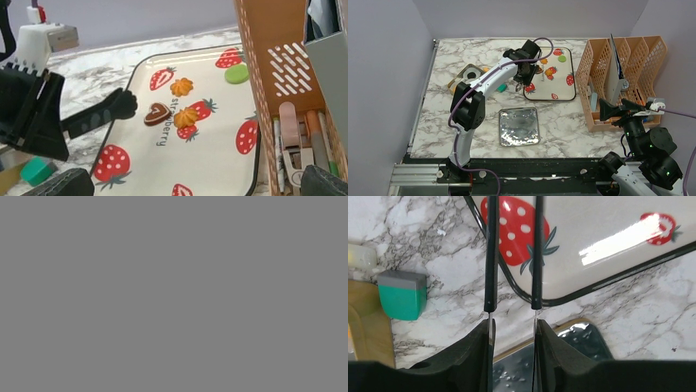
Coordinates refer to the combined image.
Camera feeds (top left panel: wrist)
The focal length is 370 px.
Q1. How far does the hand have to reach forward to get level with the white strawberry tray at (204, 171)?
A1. 21.7 cm

